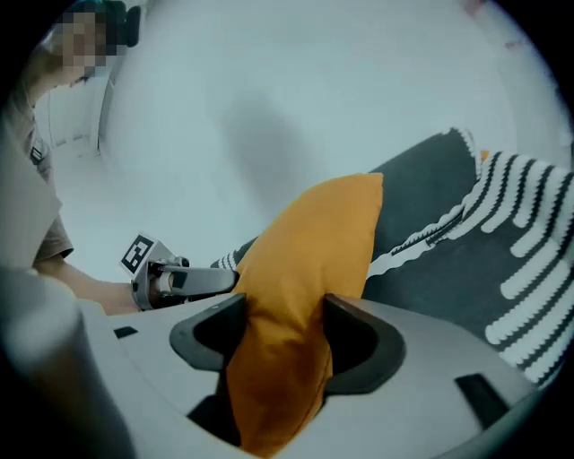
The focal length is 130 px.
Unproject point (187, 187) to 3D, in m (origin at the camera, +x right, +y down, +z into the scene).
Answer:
(-0.537, -0.236, 0.652)

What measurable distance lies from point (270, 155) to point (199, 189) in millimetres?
435

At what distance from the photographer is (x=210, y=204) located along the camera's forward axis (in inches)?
26.47

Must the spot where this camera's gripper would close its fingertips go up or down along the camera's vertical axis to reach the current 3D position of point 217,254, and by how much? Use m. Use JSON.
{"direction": "down", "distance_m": 0.114}

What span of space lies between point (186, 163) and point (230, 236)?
46.8 centimetres

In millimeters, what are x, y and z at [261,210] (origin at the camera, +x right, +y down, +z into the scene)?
(-100, -89, 610)

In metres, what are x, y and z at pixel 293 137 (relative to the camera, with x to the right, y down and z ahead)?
(0.038, -0.330, 0.427)

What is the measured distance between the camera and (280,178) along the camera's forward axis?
1.696 ft

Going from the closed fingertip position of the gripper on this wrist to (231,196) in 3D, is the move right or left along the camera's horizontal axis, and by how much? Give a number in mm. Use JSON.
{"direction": "left", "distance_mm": 239}

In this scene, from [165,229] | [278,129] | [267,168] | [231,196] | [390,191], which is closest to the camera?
[390,191]

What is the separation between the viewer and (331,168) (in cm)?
44.7

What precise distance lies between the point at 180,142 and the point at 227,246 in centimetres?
64.1

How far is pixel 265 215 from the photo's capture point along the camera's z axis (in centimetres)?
61.8

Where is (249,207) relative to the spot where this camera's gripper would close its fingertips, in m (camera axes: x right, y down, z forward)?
(-0.150, -0.157, 0.513)

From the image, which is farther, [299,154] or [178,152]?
[178,152]

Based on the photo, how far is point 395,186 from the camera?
340mm

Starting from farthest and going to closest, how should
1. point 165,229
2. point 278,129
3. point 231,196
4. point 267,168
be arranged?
point 165,229 → point 231,196 → point 267,168 → point 278,129

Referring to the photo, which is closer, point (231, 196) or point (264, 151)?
point (264, 151)

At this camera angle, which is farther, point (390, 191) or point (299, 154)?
point (299, 154)

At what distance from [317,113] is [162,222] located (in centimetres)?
125.8

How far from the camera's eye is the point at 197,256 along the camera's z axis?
0.957 m

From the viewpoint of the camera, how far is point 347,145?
0.393 m

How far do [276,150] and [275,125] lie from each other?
0.093 m

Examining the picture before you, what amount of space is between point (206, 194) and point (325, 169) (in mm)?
589

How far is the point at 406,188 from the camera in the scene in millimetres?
325

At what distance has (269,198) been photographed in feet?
1.875

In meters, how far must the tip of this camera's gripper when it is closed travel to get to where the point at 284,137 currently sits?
0.507
